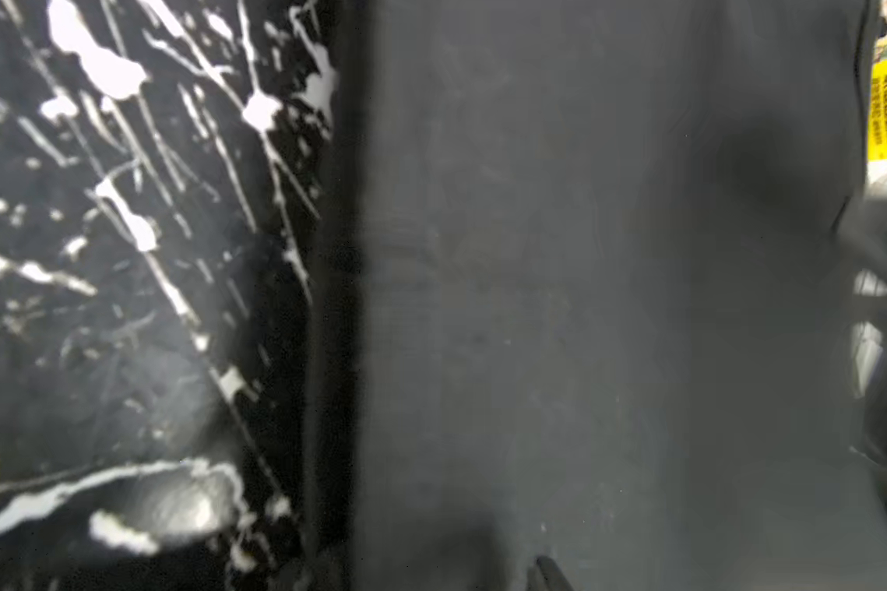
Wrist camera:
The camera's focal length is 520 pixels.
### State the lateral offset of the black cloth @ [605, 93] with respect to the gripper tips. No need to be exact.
4 cm to the right, more or less.

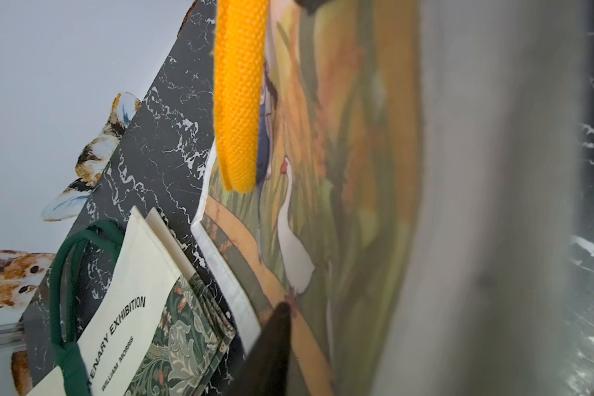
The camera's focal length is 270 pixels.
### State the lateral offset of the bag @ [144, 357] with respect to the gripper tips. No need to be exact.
24 cm to the left, more or less.

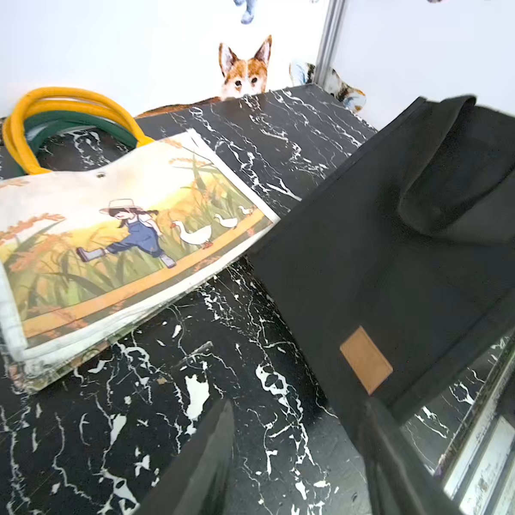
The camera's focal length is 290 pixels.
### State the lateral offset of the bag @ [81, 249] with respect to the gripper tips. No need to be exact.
27 cm to the left, more or less.

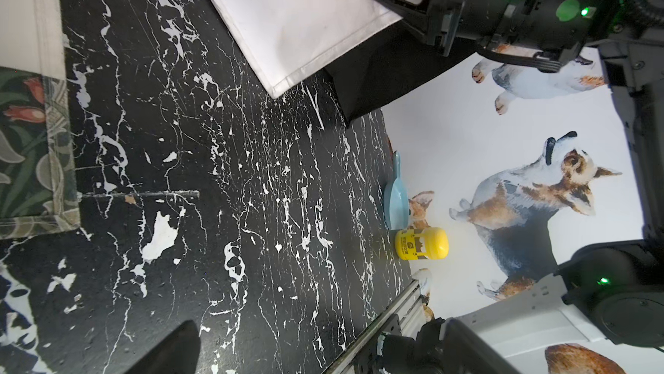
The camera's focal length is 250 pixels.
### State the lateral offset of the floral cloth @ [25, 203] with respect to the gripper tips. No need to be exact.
19 cm to the left, more or less.

